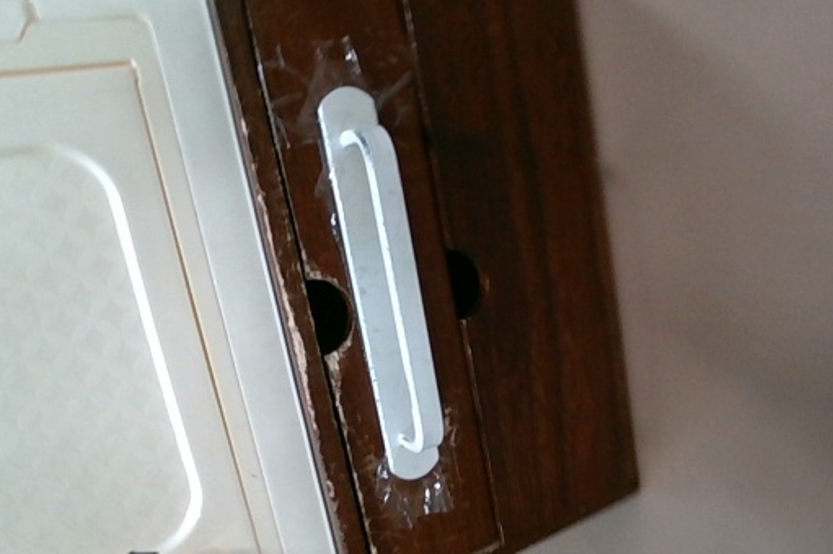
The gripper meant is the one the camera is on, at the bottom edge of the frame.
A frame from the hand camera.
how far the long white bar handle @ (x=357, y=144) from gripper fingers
around 8.3 in

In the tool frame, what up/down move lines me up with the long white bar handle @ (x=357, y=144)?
up by 4.6 in

